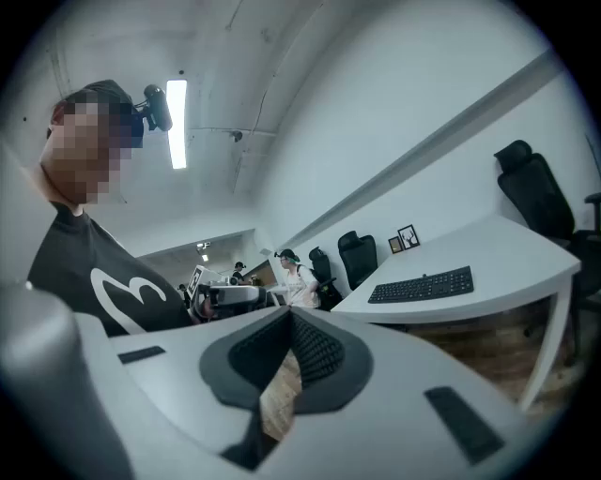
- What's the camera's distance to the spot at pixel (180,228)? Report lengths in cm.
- Approximately 230.0 cm.
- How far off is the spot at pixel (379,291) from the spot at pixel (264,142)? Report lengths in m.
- About 2.626 m, straight-line.
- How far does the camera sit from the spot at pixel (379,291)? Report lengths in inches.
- I'd say 23.9 in.
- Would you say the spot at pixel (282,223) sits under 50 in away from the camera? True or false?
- false
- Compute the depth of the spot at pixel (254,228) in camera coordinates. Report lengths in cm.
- Looks like 316.0 cm.
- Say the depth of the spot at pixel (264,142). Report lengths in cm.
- It's 212.5 cm away.
